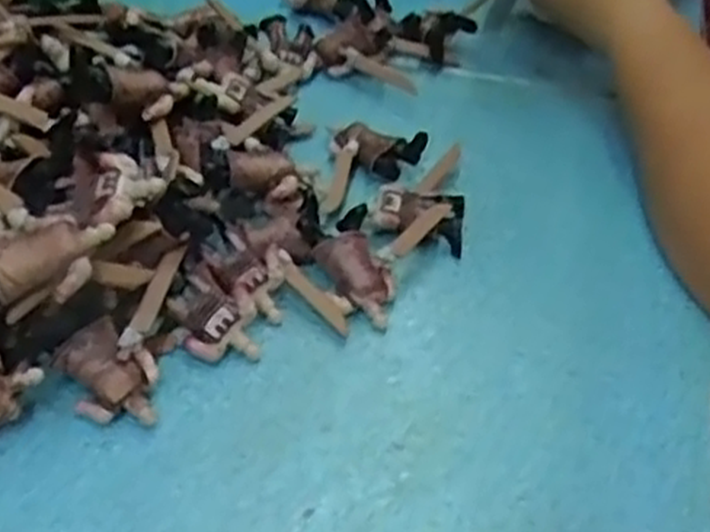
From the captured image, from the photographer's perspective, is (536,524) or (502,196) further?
(502,196)

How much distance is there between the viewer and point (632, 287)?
1.493 ft

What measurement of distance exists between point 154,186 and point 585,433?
21.2cm

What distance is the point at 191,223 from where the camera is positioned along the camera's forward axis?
39.2cm

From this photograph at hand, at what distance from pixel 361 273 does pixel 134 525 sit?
148 mm

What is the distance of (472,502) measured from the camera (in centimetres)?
36.3

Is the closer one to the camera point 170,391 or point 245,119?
point 170,391

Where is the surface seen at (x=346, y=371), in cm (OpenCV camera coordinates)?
(-0.4, 4.7, 40.6)

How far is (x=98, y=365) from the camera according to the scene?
373mm

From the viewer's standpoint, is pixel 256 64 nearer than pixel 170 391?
No

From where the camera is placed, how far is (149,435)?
37.5cm

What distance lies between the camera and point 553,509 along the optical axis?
1.193 feet

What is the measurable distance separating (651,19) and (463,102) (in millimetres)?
123

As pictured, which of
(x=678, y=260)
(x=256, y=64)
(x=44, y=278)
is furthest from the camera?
(x=256, y=64)

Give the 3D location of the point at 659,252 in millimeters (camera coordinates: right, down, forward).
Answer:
(161, -7, 470)

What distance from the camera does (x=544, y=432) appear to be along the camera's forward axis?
390 millimetres

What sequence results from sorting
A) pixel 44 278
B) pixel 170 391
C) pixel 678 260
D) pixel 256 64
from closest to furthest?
pixel 44 278
pixel 170 391
pixel 678 260
pixel 256 64

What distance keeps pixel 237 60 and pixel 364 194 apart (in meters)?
0.120

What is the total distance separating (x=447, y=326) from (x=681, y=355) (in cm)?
11.2

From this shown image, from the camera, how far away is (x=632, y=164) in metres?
0.507

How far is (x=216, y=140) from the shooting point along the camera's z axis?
45.9 centimetres

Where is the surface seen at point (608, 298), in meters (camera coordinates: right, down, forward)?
(0.127, 0.016, 0.448)

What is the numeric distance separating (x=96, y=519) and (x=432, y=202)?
0.728ft
